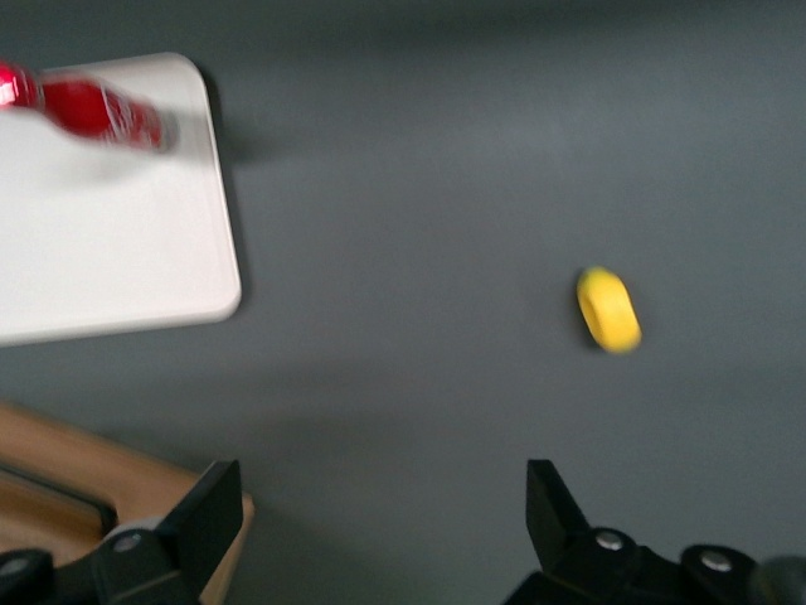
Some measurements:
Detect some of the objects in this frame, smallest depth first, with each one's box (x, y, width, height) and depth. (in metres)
red bottle: [0, 62, 174, 89], 0.393 m
brown wooden box: [0, 403, 254, 202], 0.495 m
white tray: [0, 54, 241, 291], 0.526 m

